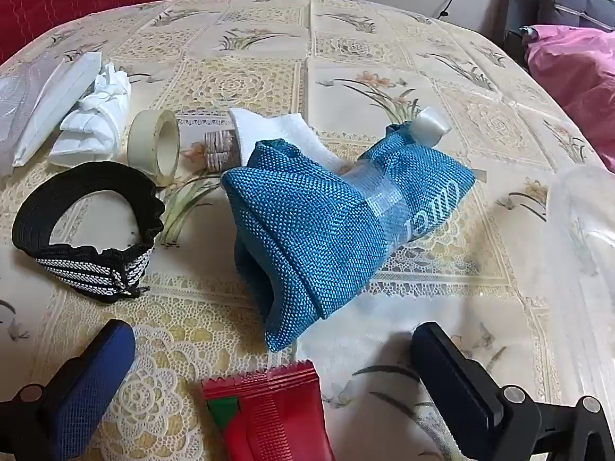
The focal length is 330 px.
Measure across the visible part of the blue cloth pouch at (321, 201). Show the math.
Physical size ≈ 5.6 cm
Edges: (271, 141), (378, 269)
Size in the image = sqrt((378 - 271)^2 + (269 - 141)^2) = 167 px
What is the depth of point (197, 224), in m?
0.140
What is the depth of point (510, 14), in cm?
99.9
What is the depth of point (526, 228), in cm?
14.1
